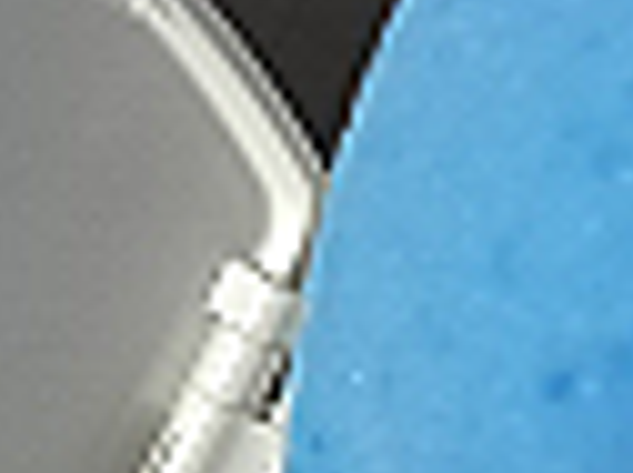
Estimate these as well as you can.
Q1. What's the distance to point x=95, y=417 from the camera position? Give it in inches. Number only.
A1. 10.9

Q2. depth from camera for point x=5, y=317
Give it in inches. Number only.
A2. 10.2

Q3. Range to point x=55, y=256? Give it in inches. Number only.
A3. 10.2

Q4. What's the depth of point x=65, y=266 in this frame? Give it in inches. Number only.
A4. 10.3

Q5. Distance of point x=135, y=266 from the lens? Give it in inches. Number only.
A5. 10.6

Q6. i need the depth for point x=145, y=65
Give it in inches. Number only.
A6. 9.8

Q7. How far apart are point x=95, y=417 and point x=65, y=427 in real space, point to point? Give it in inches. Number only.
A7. 0.4

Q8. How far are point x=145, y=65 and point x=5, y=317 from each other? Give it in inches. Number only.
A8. 3.3

